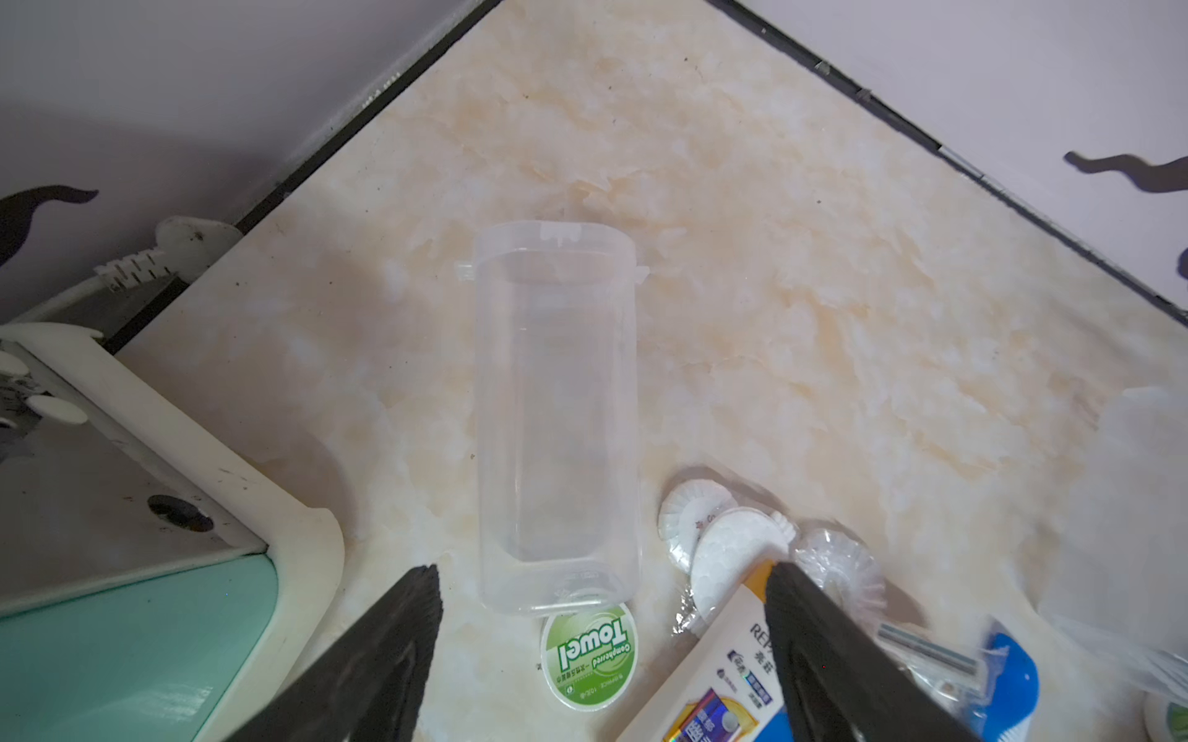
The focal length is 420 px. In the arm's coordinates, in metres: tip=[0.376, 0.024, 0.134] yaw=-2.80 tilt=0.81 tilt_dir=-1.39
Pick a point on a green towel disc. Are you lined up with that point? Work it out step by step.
Green towel disc: pixel (588, 652)
Spot straight below the gripper: (560, 544)
Gap right in the picture ~ 0.014 m
Gap up in the picture ~ -0.043 m
Picture right, in the arm's axes = (cos(yaw), sin(yaw)) = (cos(-2.80), sin(-2.80)) = (-0.942, -0.335)
Picture up, in the arm's axes = (-sin(yaw), cos(yaw)) = (0.335, -0.942)
Move = gap right * picture right + gap up * picture up = 0.014 * (-0.942, -0.335) + (-0.043) * (0.335, -0.942) = (-0.028, 0.036) m
New position = tip + move = (0.376, 0.024) + (-0.028, 0.036) = (0.348, 0.060) m
Length of the move = sqrt((-0.028)**2 + 0.036**2) = 0.046 m
Lined up (within 0.02 m)? 0.046 >= 0.02, so no
